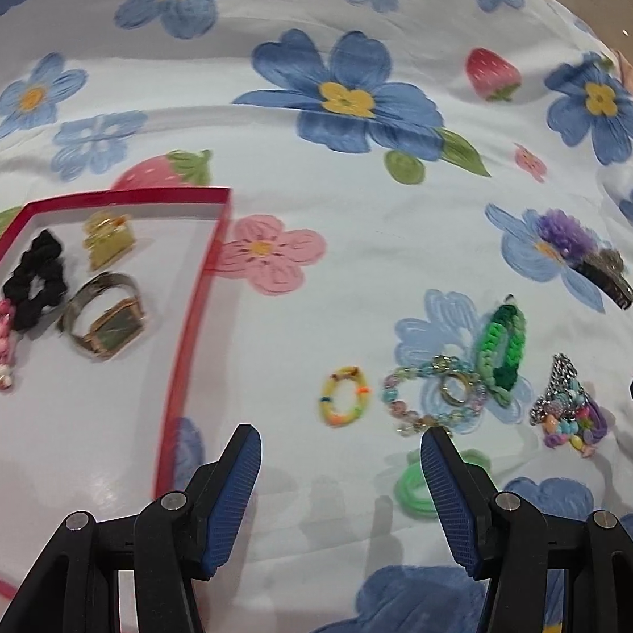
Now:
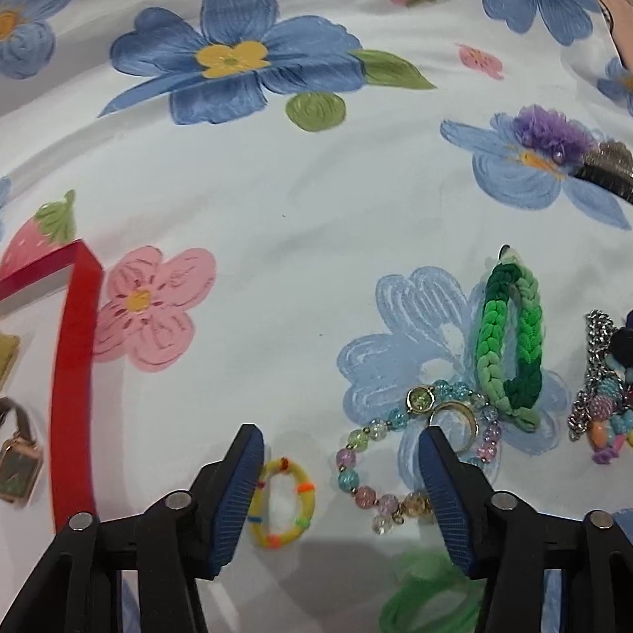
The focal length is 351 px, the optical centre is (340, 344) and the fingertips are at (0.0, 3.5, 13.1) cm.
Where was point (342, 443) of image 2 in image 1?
[390, 372]
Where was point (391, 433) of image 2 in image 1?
[420, 378]
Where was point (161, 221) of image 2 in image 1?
[285, 203]
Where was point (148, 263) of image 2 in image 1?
[270, 227]
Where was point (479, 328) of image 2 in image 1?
[484, 336]
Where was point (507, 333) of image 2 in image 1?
[500, 346]
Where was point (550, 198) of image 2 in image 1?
[549, 277]
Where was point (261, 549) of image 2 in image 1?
[325, 423]
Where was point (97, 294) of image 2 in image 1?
[225, 232]
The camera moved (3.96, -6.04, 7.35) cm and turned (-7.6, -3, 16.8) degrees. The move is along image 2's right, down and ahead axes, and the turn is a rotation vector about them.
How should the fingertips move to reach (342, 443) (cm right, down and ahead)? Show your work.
Same point in image 1: (390, 372)
Lens distortion: small
Without the rotation = (390, 372) rotated by (7.6, 3, -16.8) degrees = (408, 308)
Disparity in y = 308 − 443 = -135 px
Pixels from centre = 308 − 344 = -36 px
Depth = (focal length × move down − pixels from centre × move ahead) / disparity = (351 × (-6.04) − (-36) × 7.35) / (-135) = (-2120.04 − (-264.6)) / (-135) = -1855.44 / (-135) = 13.7 cm
Right of the camera = (x − centre x) × depth / focal length = (342 − 340) × 13.7 / 351 = 0.1 cm
Down from the camera = (y − centre y) × depth / focal length = (443 − 344) × 13.7 / 351 = 3.9 cm
Offset = (right, down, depth) − fingertips = (0.1, 3.9, 13.7) − (0.0, 3.5, 13.1) = (0.1, 0.4, 0.6) cm
Between the fingers? maybe
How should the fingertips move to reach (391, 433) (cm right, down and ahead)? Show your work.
Same point in image 1: (420, 378)
Lens distortion: small
Without the rotation = (420, 378) rotated by (7.6, 3, -16.8) degrees = (439, 305)
Disparity in y = 305 − 433 = -128 px
Pixels from centre = 305 − 344 = -39 px
Depth = (focal length × move down − pixels from centre × move ahead) / disparity = (351 × (-6.04) − (-39) × 7.35) / (-128) = (-2120.04 − (-286.65)) / (-128) = -1833.39 / (-128) = 14.3 cm
Right of the camera = (x − centre x) × depth / focal length = (391 − 340) × 14.3 / 351 = 2.1 cm
Down from the camera = (y − centre y) × depth / focal length = (433 − 344) × 14.3 / 351 = 3.6 cm
Offset = (right, down, depth) − fingertips = (2.1, 3.6, 14.3) − (0.0, 3.5, 13.1) = (2.1, 0.1, 1.2) cm
Between the fingers? maybe
